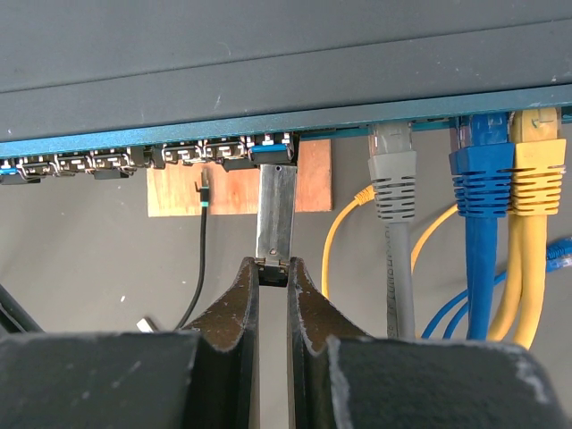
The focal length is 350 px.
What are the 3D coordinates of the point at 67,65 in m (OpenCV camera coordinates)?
(-0.069, -0.048, 0.109)

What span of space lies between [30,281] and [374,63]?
1.815 ft

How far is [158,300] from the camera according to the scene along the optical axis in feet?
1.438

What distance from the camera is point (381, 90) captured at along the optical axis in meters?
0.095

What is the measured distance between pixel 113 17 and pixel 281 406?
1.362 feet

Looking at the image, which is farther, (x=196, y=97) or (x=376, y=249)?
(x=376, y=249)

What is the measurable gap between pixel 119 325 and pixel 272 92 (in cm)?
44.7

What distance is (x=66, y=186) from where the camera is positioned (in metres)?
0.463

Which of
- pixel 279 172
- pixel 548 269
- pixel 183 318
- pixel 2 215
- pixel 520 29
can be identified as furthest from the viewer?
pixel 2 215

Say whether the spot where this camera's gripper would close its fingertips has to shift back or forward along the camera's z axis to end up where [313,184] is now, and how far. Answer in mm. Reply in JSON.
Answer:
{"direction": "forward", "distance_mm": 236}

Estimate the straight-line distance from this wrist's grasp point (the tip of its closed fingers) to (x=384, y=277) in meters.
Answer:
0.261

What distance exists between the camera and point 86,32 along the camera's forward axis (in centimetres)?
10.7

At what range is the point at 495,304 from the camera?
1.167ft

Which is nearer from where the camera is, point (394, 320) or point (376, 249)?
point (394, 320)

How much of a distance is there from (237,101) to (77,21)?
0.057m

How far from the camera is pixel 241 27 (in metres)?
0.099

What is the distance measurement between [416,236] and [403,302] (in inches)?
10.55

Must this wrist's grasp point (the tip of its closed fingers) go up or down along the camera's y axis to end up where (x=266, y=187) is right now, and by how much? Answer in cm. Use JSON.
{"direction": "up", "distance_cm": 3.1}

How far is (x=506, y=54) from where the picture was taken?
9.0cm

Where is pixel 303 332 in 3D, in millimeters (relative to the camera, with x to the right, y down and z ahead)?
(4, 24, 74)

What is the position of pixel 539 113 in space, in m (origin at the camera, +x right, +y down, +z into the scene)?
(0.072, -0.030, 0.098)

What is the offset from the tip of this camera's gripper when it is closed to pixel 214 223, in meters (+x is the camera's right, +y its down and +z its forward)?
(-0.082, -0.012, 0.270)

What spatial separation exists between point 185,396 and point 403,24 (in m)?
0.100

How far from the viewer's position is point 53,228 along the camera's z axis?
46.9cm

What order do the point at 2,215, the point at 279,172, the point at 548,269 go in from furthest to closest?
1. the point at 2,215
2. the point at 548,269
3. the point at 279,172

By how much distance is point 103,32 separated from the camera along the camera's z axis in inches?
4.17

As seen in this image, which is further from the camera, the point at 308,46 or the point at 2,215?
the point at 2,215
